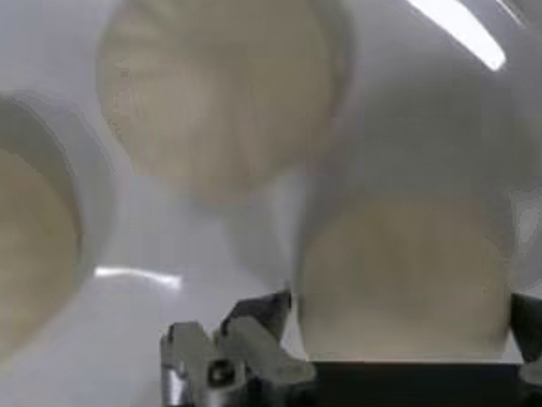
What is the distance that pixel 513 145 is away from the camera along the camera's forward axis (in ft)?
0.727

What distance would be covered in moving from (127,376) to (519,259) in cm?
15.8

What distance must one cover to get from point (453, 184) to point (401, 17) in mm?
67

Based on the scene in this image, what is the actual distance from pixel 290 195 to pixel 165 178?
0.046m

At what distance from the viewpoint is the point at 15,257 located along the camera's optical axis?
0.726 feet

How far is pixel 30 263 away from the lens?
0.224 metres

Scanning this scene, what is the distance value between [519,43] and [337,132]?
3.06 inches

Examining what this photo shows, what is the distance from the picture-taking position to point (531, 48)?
0.701 feet

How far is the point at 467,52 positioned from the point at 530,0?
0.037 metres

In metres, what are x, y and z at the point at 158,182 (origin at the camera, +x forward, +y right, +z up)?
(0.234, -0.041, 0.008)

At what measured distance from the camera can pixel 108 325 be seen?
24.2 cm

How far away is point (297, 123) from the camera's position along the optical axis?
221 mm

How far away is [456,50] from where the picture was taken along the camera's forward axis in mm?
217

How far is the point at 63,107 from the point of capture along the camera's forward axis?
9.21 inches

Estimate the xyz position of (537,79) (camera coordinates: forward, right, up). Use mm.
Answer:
(216, 102, 47)

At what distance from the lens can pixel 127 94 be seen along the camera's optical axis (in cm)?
22.2

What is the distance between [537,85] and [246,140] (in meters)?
0.113

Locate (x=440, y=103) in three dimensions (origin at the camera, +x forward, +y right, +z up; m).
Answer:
(0.222, 0.065, 0.038)
